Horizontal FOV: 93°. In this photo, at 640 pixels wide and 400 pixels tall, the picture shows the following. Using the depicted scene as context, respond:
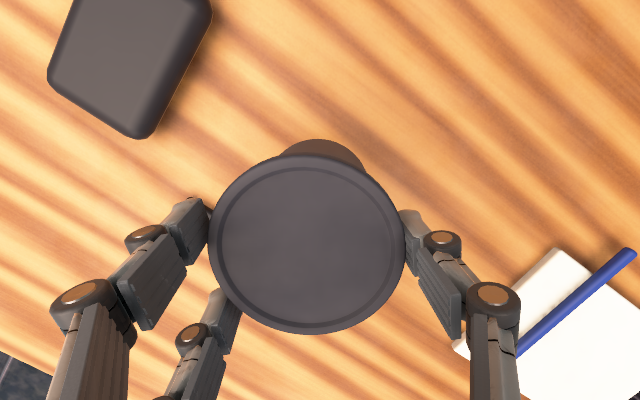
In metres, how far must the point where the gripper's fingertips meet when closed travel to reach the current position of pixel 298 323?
0.036

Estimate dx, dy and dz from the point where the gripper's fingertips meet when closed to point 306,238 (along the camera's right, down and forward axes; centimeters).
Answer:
(-0.1, -1.1, -0.8)

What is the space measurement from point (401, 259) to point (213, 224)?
0.089 metres

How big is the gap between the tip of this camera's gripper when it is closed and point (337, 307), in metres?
0.029

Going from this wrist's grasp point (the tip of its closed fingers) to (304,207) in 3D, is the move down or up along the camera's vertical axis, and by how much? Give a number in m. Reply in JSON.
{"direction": "up", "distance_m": 0.026}

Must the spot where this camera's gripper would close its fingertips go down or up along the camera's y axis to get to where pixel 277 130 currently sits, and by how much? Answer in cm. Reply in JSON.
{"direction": "up", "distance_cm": 9.5}

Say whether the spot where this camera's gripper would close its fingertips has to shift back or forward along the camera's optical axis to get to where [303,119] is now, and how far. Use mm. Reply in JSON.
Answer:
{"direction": "forward", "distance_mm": 137}

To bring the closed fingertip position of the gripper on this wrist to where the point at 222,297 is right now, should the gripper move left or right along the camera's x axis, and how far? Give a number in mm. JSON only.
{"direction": "left", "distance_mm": 46}

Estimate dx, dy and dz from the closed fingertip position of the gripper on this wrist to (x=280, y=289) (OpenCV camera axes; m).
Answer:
(-0.014, 0.016, 0.002)

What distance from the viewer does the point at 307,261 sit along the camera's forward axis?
14.7 centimetres

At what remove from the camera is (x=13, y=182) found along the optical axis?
0.314 m

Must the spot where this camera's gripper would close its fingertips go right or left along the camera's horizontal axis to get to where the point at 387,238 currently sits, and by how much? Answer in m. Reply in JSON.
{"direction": "right", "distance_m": 0.037}

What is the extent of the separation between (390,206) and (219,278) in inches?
3.52

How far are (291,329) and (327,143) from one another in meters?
0.120

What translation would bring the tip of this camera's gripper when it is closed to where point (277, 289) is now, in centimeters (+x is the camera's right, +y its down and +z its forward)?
(-1.5, 1.6, 0.2)

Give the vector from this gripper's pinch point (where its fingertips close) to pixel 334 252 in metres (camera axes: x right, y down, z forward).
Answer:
(0.013, -0.004, -0.006)

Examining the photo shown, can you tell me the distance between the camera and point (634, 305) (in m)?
0.332

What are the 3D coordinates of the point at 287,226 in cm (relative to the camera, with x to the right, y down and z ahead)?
(-1.5, 1.2, 14.2)

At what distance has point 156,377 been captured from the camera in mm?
391

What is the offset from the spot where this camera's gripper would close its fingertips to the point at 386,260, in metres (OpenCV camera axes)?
(0.037, 0.000, -0.006)
